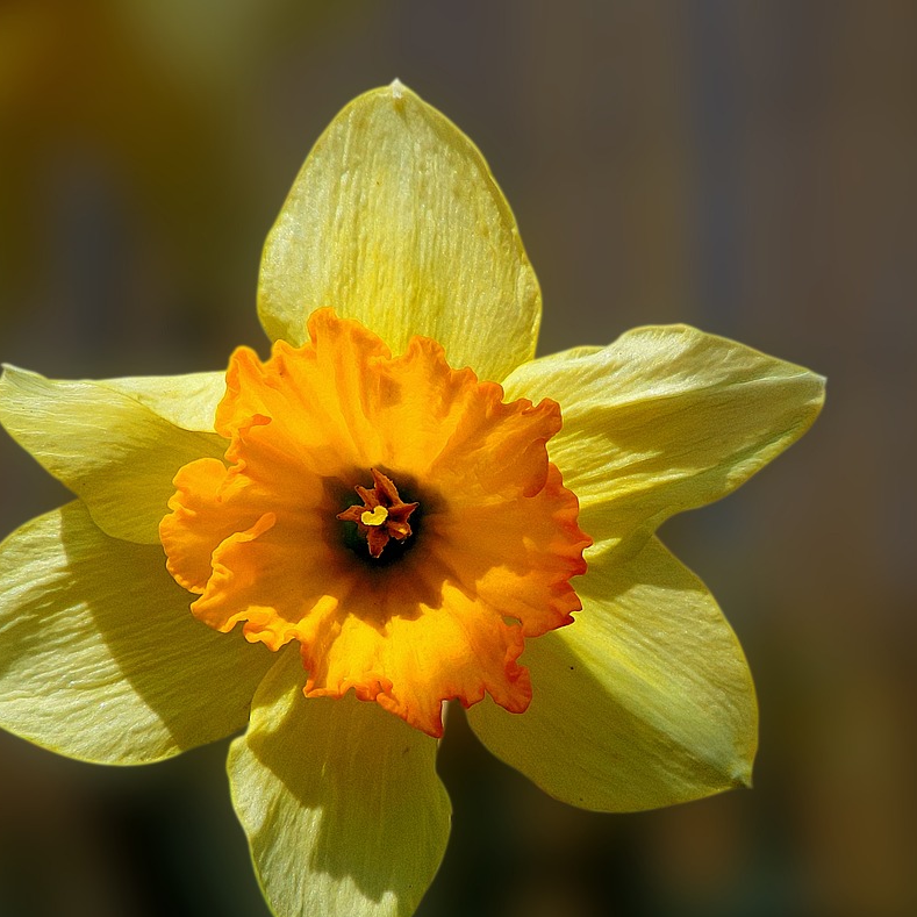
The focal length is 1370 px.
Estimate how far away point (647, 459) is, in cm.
12.4
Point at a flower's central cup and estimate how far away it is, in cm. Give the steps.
Position in the image: (374, 536)
Opposite edges: (216, 423), (559, 625)
Size in the image = √((559 − 216)² + (625 − 423)²) = 398 px
Physical size ≈ 3.6 cm
Depth = focal length × physical size ÷ size in the image = 1370 × 3.6 ÷ 398 = 12.4 cm
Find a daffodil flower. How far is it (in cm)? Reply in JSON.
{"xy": [385, 542], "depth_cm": 13.2}
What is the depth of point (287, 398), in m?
0.123
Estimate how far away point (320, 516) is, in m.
0.134
